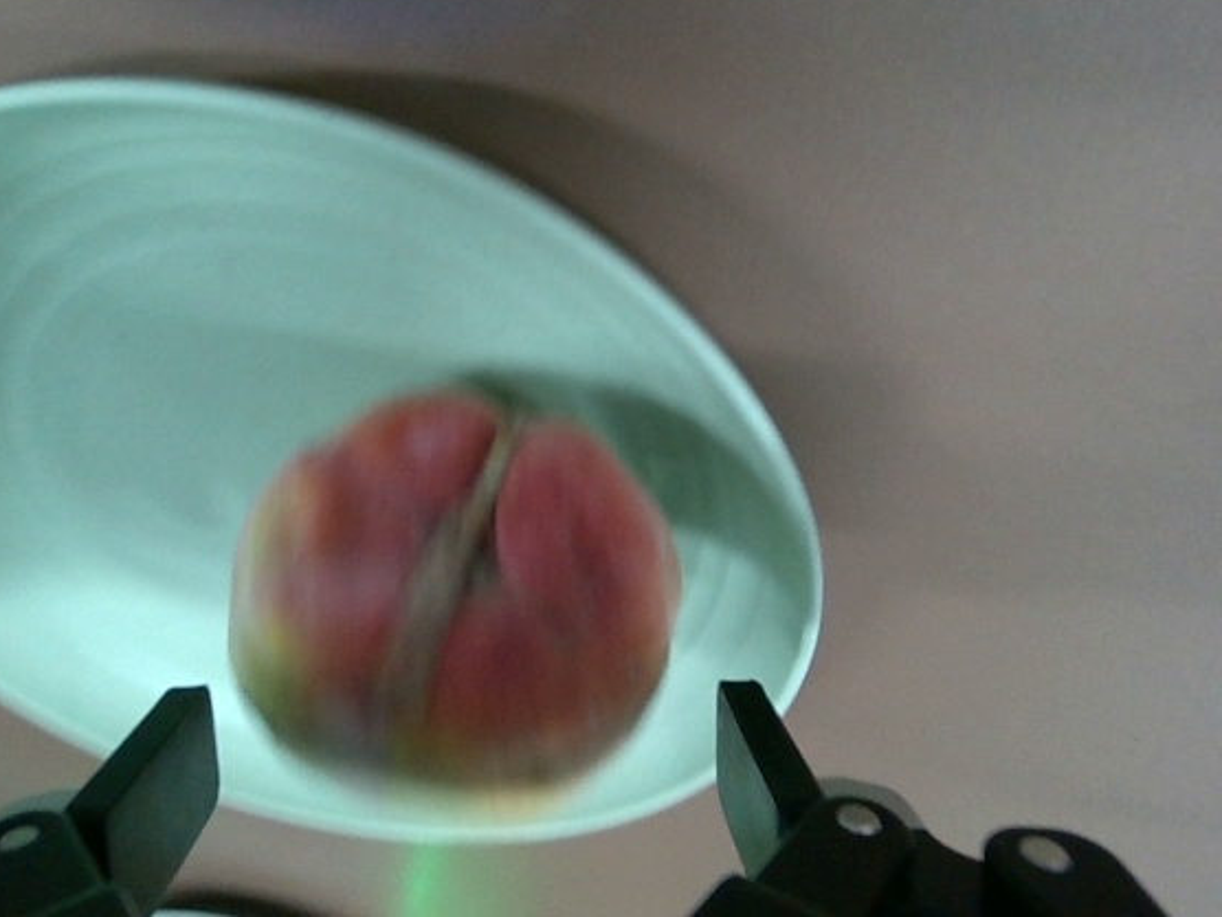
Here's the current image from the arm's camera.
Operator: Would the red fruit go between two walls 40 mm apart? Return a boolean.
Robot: false
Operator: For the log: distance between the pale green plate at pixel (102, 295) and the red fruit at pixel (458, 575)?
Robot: 92 mm
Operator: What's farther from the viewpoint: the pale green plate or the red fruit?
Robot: the pale green plate
